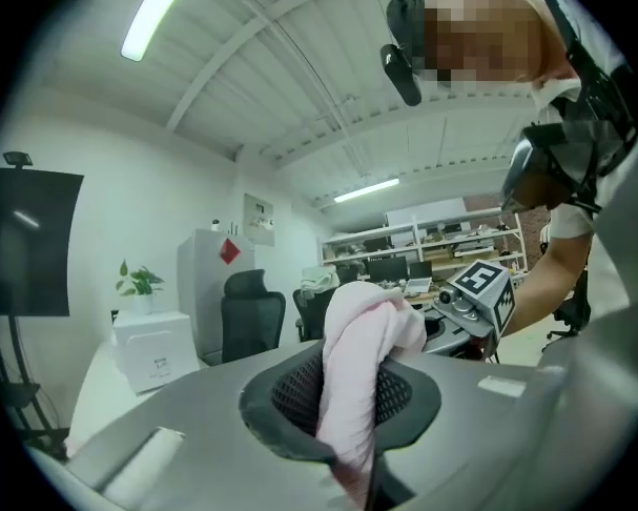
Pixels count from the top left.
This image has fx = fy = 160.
Query: Tell me how far it is between the surface at [270, 154] and the surface at [218, 205].
Result: 3.5 feet.
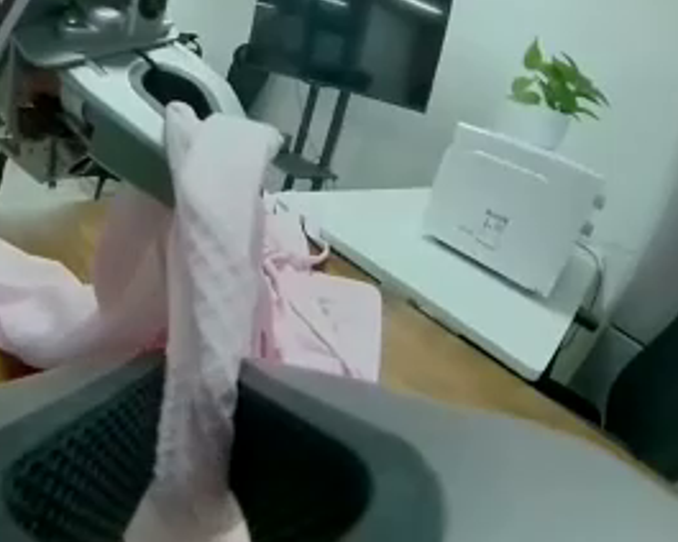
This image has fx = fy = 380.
Query: Tell me how far it is between the surface at [400, 100] and the surface at [280, 239].
Result: 3.1 feet.
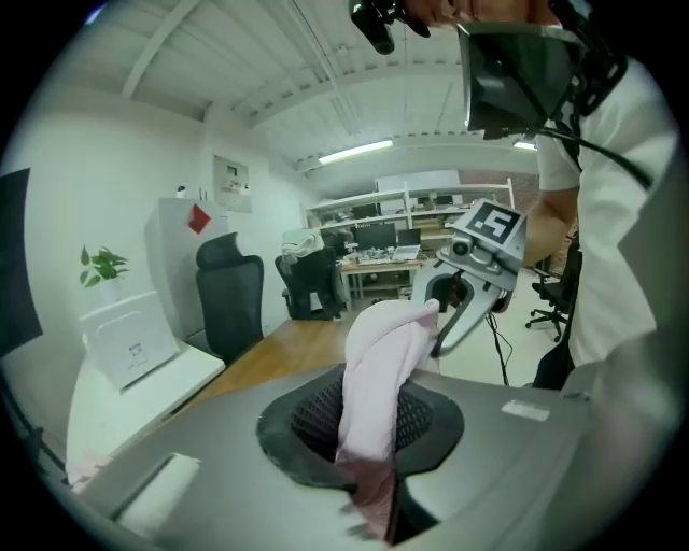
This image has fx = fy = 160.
Query: Tell me how far it is between the surface at [228, 175] and the surface at [347, 250].
Result: 6.0 feet.
